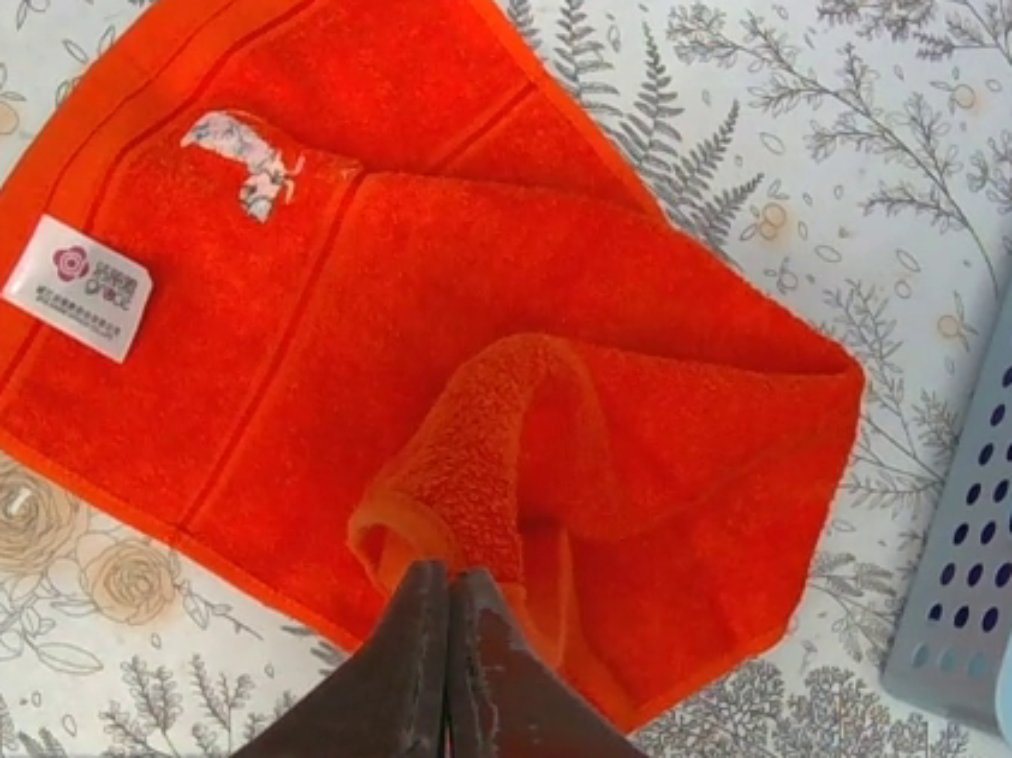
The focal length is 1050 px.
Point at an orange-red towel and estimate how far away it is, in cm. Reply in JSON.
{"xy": [457, 371], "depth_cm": 31.6}
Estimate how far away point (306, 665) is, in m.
0.340
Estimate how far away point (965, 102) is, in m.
0.393
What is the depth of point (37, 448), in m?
0.330
